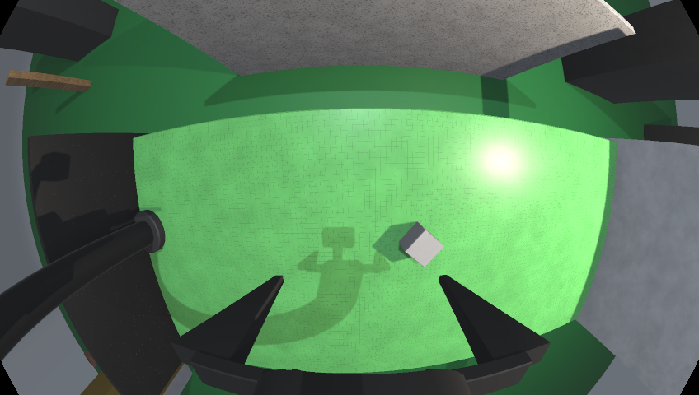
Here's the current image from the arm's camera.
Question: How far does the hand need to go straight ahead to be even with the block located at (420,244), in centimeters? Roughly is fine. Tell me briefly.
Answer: The block located at (420,244): 21 centimetres.

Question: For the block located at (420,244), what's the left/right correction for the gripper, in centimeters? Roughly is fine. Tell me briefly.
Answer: Should be 9 centimetres to the right.

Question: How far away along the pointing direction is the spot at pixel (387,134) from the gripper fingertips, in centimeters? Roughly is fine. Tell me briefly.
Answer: 26 centimetres along the approach axis.

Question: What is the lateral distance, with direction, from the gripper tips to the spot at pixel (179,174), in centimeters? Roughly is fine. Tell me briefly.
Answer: Around 33 centimetres to the left.

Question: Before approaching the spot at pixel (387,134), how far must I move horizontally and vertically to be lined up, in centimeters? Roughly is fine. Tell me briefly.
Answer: Just 4 centimetres to the right and 9 centimetres up.

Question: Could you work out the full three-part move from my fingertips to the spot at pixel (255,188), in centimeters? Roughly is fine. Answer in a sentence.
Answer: The move is 17 centimetres to the left, 1 centimetre up and 25 centimetres forward.

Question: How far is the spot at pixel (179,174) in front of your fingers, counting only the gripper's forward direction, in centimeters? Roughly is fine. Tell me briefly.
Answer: It's 24 centimetres.

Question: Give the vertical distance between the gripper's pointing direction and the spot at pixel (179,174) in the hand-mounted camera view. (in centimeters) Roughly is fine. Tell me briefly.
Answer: Offset is 3 centimetres up.

